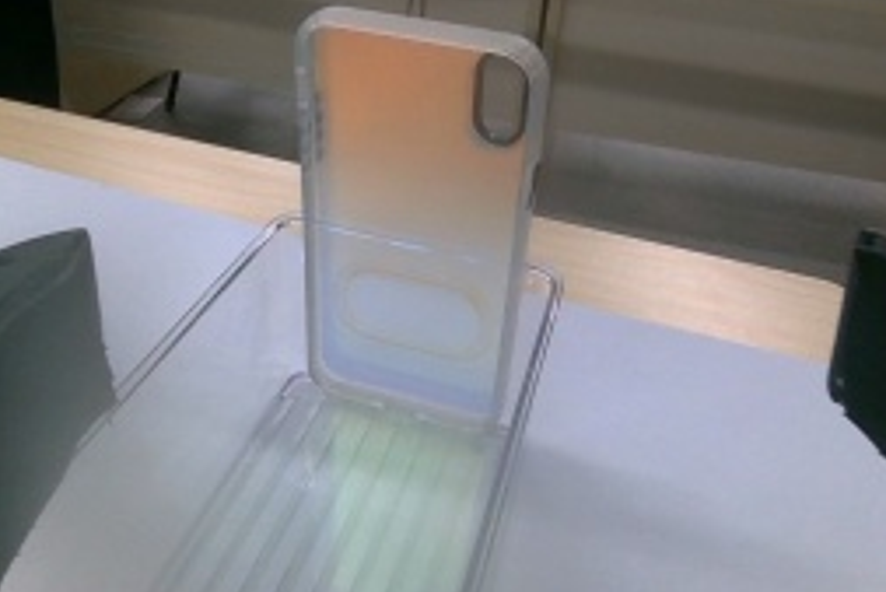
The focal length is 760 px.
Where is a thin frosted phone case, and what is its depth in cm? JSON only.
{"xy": [421, 92], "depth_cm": 21.6}
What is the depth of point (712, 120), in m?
1.399
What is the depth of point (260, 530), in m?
0.237
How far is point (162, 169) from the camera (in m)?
0.482
